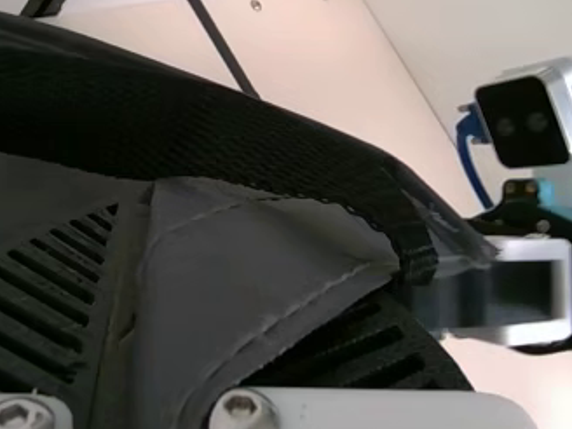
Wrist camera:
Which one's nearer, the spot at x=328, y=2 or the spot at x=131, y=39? The spot at x=131, y=39.
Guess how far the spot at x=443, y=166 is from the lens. Approximately 836 mm.
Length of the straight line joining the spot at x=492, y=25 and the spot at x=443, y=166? Approximately 175 mm.
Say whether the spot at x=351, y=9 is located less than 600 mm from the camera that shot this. No.
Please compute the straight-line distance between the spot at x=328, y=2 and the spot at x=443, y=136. Approximately 220 mm.
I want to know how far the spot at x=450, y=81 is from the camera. Approximately 855 mm.
